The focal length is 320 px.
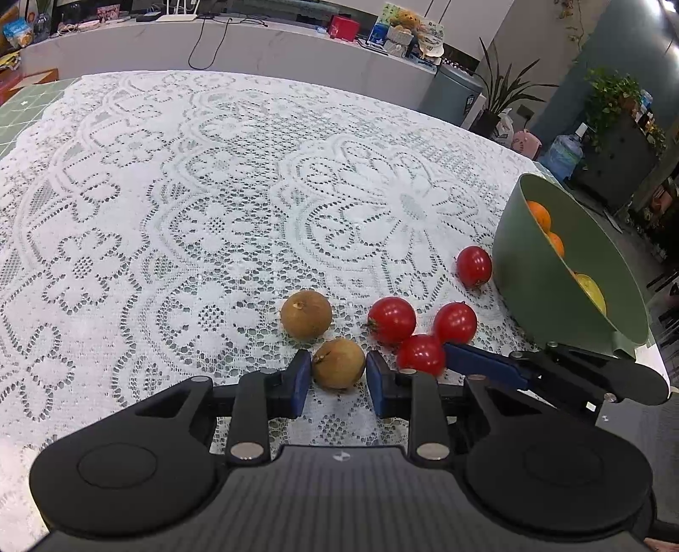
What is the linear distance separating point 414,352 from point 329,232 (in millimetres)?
114

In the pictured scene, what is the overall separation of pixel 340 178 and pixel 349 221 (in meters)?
0.058

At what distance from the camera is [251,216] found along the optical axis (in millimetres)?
223

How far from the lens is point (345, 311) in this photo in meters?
0.200

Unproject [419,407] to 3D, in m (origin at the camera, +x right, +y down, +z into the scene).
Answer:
(0.021, 0.034, 0.080)

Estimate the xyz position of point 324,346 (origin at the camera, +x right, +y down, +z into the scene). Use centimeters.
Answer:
(-0.8, 3.2, 15.7)

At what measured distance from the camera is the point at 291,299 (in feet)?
0.554

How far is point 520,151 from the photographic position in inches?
74.87

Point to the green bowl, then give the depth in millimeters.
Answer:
(534, 280), 202 millimeters

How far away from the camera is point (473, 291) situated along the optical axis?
0.253 metres

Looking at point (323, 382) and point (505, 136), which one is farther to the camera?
point (505, 136)

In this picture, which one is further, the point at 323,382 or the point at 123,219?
the point at 123,219

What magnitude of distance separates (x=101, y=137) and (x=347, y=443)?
1.129ft

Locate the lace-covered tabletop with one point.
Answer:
(211, 191)

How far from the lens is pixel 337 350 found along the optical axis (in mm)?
152

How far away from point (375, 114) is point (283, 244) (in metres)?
0.314

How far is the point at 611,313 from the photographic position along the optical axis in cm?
25.1

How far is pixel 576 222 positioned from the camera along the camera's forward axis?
0.293m
